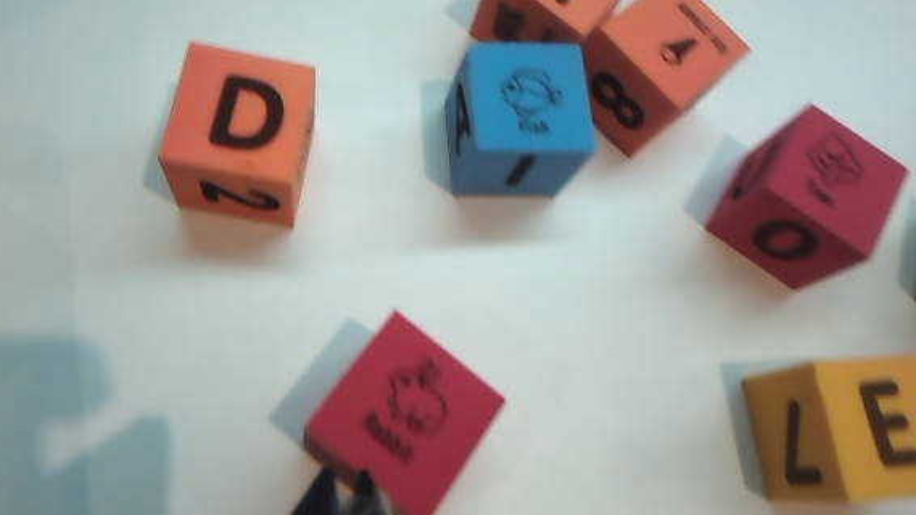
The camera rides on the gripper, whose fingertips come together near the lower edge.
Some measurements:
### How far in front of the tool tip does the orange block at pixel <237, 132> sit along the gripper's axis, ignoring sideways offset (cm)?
About 19.0 cm

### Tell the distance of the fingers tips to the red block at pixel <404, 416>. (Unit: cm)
About 15.7 cm

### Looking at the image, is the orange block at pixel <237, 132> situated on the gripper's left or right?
Left

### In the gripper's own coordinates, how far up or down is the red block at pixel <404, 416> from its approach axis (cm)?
10.4 cm down

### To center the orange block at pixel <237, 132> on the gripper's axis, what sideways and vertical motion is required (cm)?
6.0 cm left, then 3.0 cm down

